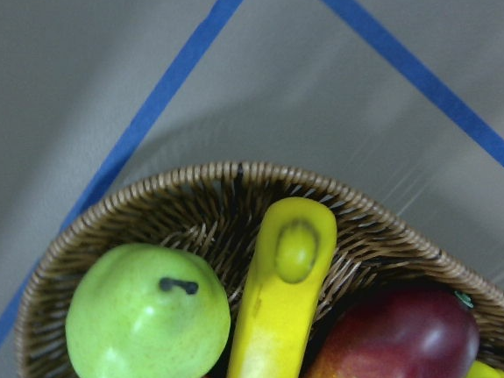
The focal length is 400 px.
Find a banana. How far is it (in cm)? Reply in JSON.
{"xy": [296, 238], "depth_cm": 17.1}
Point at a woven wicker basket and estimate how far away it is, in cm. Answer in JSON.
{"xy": [205, 209], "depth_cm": 20.9}
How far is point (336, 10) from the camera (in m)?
0.190
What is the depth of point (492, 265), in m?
0.241
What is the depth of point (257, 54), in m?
0.197
